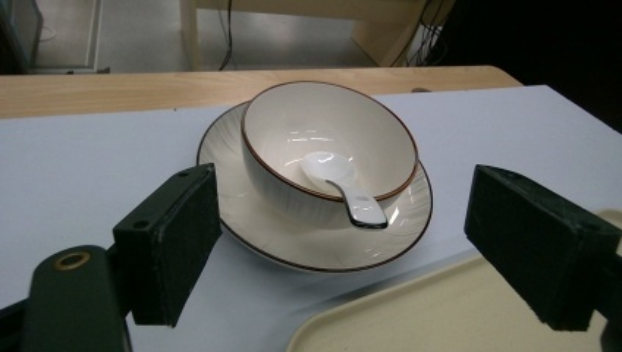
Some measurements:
Q: Please identify which of the spot at pixel (272, 78) and the spot at pixel (568, 323) is nearest the camera. Format: JSON
A: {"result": "spot at pixel (568, 323)"}
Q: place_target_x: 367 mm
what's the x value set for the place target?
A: 367 mm
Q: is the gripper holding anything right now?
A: No, it's empty.
Q: What is the distance between the camera and the spot at pixel (233, 110) in m? Format: JSON
A: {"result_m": 0.267}
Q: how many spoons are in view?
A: There is one spoon.
Q: If I'm looking through this camera, how far away is the spot at pixel (415, 34) in m? Format: JSON
A: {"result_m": 1.582}
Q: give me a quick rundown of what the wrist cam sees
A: A white bowl with a brown rim sits tilted on a matching plate, with a white spoon in the bowl. They're on a white surface with part of a cream tray at the lower right. Two dark gripper fingers frame the view, and there are some cables on the floor in the background.
Q: does the camera sit more than 0.09 m from the saucer at (242, 220)
Format: JSON
A: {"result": true}
